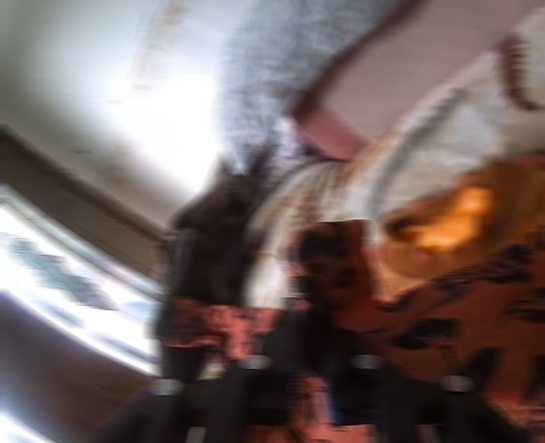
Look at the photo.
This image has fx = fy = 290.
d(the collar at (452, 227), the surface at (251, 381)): 22.5 centimetres.
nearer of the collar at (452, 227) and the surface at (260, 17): The collar at (452, 227).
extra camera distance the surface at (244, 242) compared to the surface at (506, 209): 43.7 centimetres.
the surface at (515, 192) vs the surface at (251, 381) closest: The surface at (251, 381).
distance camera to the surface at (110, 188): 117.0 centimetres.
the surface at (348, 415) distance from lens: 6.2 centimetres.
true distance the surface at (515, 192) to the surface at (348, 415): 21.6 centimetres.
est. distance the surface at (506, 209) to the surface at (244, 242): 50.2 centimetres.
